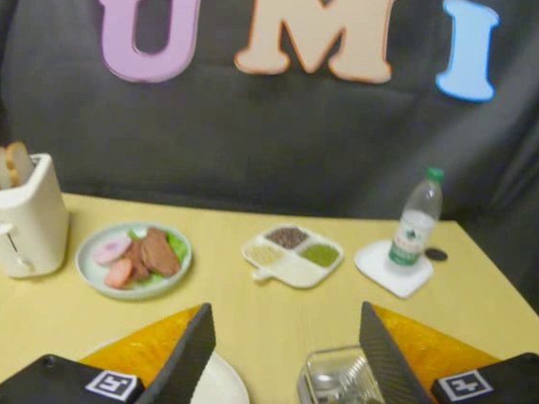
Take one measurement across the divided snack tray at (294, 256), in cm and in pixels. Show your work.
Physical size ≈ 18.3 cm
Edge pixels: (246, 243), (337, 268)
Size in the image = √((337 − 246)² + (268 − 243)²) = 94 px
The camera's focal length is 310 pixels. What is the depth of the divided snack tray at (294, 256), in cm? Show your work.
Depth = focal length × physical size / size in the image = 310 × 18.3 / 94 = 60.4 cm
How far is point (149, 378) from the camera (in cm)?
6.8
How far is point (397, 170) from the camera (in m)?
0.766
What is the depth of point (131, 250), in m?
0.482
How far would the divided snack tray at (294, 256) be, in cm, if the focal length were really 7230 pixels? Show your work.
Depth = focal length × physical size / size in the image = 7230 × 18.3 / 94 = 1407.5 cm
